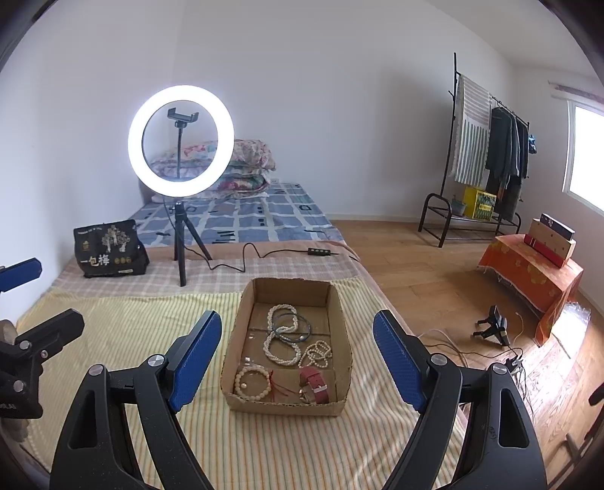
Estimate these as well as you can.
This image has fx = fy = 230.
Q1. I'd like the distance from the camera to the point at (437, 81). Reply in plain English.
A1. The point at (437, 81) sits 1.430 m from the camera.

Q2. Relative to the camera, is the yellow striped cloth located at (132, 328) nearer than the red watch strap located at (315, 385)? Reply YES or NO.
A2. NO

Q3. Say the depth of the shallow cardboard box located at (242, 339). Reply in plain English.
A3. The range from the camera to the shallow cardboard box located at (242, 339) is 0.372 m.

Q4. Given the black snack bag located at (108, 249) and the wooden floor located at (434, 287), return the one closer to the camera. Reply in plain English.
A4. In the comparison between the black snack bag located at (108, 249) and the wooden floor located at (434, 287), the closer to the camera is the black snack bag.

